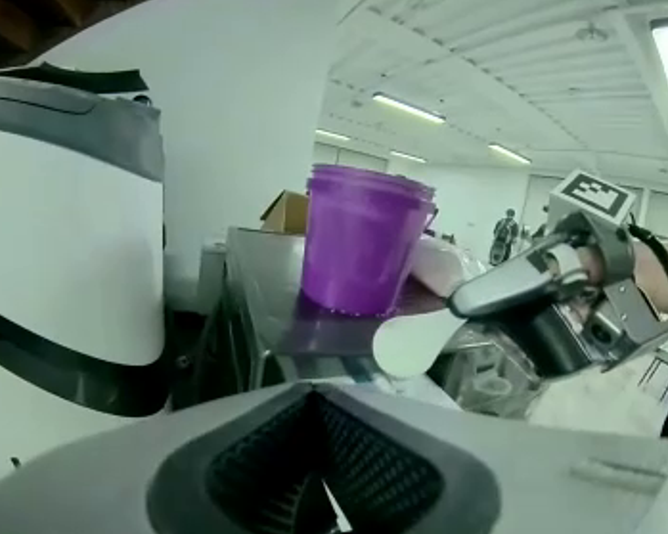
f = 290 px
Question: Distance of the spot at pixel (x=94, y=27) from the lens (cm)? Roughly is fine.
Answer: 81 cm

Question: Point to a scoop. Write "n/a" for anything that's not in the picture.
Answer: (x=408, y=343)

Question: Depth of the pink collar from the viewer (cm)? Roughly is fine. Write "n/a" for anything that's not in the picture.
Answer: n/a

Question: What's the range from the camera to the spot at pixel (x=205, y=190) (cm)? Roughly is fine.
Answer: 138 cm

